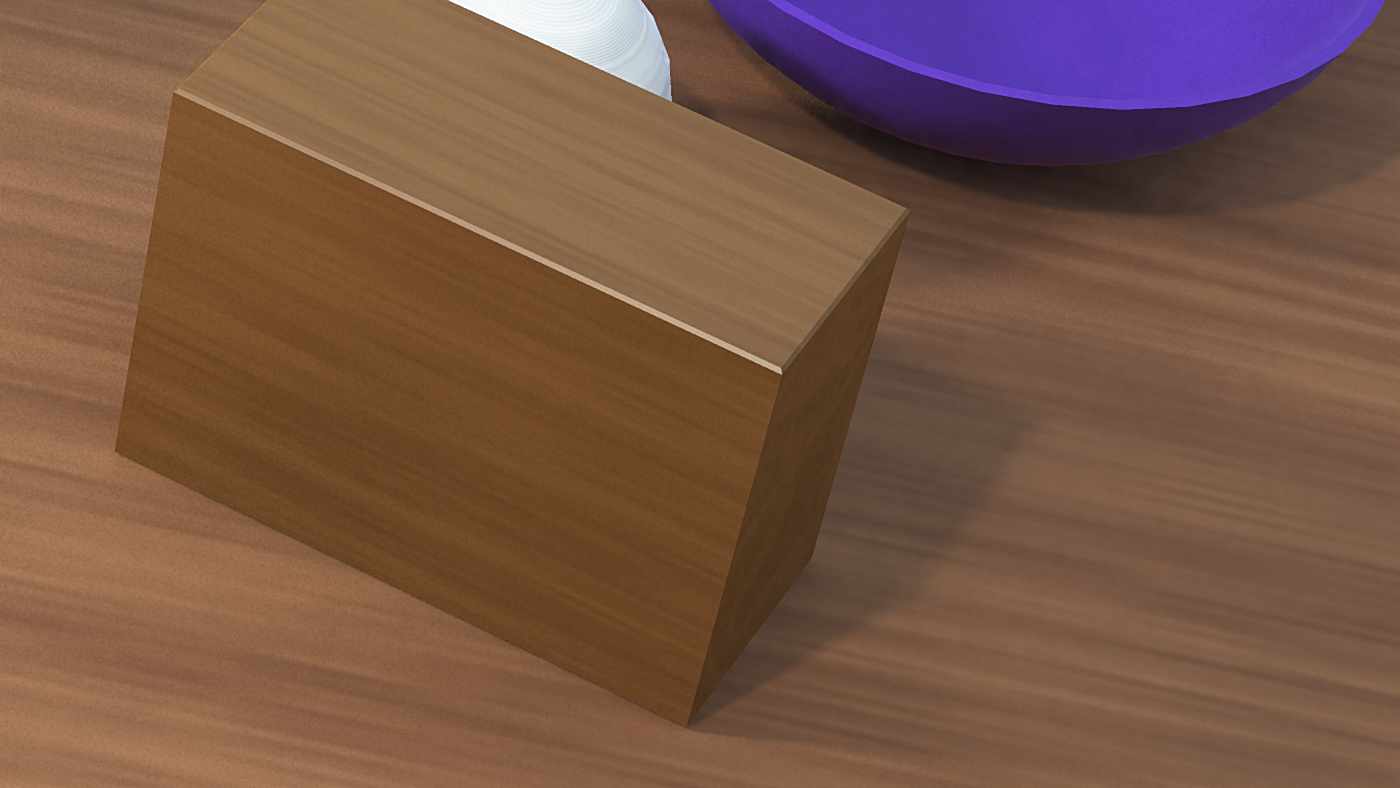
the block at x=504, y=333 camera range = 88.8 centimeters
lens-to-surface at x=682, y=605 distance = 90.4 centimeters
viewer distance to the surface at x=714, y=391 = 87.5 centimeters
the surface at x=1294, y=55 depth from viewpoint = 106.5 centimeters
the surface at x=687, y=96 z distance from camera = 105.8 centimeters
